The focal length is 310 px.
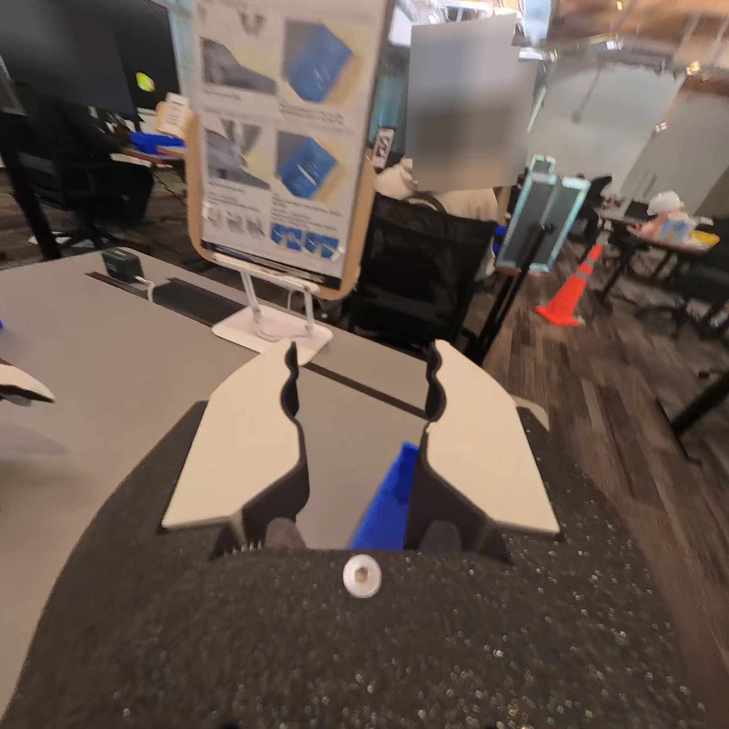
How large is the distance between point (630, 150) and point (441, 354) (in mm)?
7311

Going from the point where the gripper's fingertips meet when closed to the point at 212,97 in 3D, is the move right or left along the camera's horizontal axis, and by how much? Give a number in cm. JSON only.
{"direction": "left", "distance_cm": 23.7}

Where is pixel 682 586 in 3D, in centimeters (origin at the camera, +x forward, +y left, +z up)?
(114.4, -118.8, -83.2)

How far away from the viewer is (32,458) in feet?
1.260

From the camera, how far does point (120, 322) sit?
0.626 meters

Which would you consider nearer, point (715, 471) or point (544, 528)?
point (544, 528)

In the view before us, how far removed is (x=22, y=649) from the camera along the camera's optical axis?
0.259 m

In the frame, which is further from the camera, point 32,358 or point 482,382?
point 32,358

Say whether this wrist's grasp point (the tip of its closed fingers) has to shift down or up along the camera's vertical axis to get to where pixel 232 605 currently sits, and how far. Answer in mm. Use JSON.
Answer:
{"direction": "down", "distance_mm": 45}

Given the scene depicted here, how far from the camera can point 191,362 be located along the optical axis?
1.871 ft

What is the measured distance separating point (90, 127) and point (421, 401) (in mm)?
2712

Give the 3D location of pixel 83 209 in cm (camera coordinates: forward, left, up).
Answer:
(214.4, 197.0, 108.4)

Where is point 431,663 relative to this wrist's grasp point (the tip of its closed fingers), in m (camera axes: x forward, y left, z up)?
(-0.103, -0.009, -0.049)

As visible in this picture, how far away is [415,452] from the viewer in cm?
37.1

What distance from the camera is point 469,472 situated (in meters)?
0.071

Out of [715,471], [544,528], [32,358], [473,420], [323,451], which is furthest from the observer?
[715,471]

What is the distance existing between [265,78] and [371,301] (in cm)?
97.2

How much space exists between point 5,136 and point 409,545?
1670 millimetres

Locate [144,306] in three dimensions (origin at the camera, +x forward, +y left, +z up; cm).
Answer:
(68.5, 49.2, 12.9)

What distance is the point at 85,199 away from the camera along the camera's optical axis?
81.63 inches

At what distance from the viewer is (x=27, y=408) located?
0.437 metres

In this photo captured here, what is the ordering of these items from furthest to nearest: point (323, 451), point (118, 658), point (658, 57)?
point (658, 57)
point (323, 451)
point (118, 658)

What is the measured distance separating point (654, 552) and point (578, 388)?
3.573 ft

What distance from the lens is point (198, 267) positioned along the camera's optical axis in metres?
2.585

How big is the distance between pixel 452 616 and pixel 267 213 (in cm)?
58.8

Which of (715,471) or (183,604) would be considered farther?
(715,471)

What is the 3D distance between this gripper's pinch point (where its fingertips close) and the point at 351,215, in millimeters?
414
